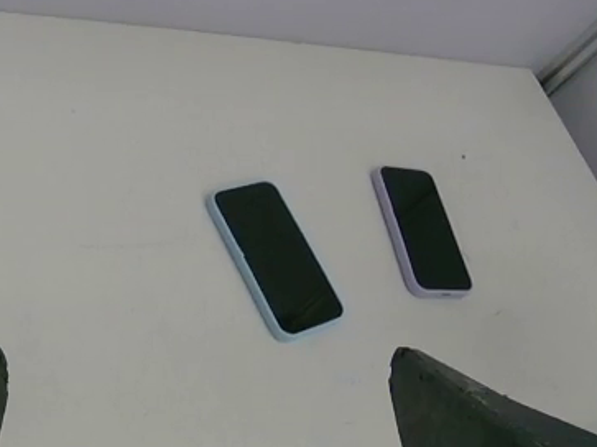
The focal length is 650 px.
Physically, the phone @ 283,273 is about 5.7 in in length.
